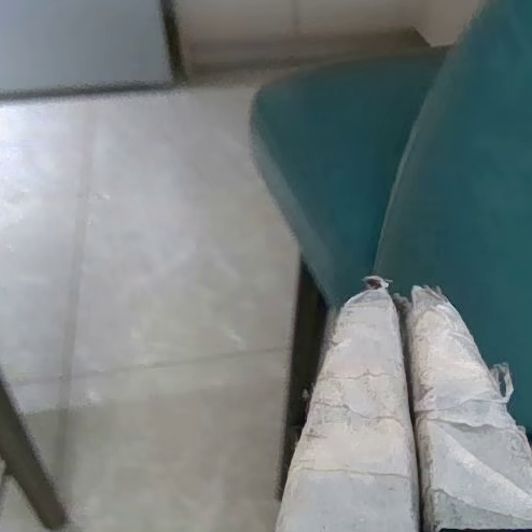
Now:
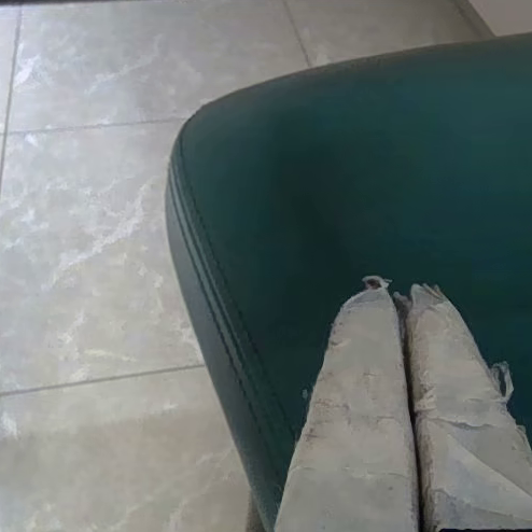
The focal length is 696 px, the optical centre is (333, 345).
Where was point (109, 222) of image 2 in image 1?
[168, 253]
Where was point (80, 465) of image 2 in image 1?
[148, 423]
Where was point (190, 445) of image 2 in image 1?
[234, 409]
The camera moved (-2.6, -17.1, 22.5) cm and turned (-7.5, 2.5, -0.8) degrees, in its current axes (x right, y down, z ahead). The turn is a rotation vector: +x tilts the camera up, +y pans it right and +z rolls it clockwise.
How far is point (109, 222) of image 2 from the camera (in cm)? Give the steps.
In image 1: (168, 253)
Lens distortion: small
With the camera's turn undone = (168, 253) rotated by (7.5, -2.5, 0.8) degrees = (133, 154)
Shift in y = 154 - 222 = -68 px
Pixels from centre = 154 - 345 = -191 px
Depth = (focal length * move down - pixels from centre * move ahead) / shift = (696 * (-17.1) - (-191) * 22.5) / (-68) = (-11901.6 - (-4297.5)) / (-68) = -7604.1 / (-68) = 111.8 cm
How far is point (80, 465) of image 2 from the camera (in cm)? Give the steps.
In image 1: (148, 423)
Lens distortion: small
With the camera's turn undone = (148, 423) rotated by (7.5, -2.5, 0.8) degrees = (116, 329)
Shift in y = 329 - 465 = -136 px
Pixels from centre = 329 - 345 = -16 px
Depth = (focal length * move down - pixels from centre * move ahead) / shift = (696 * (-17.1) - (-16) * 22.5) / (-136) = (-11901.6 - (-360)) / (-136) = -11541.6 / (-136) = 84.9 cm
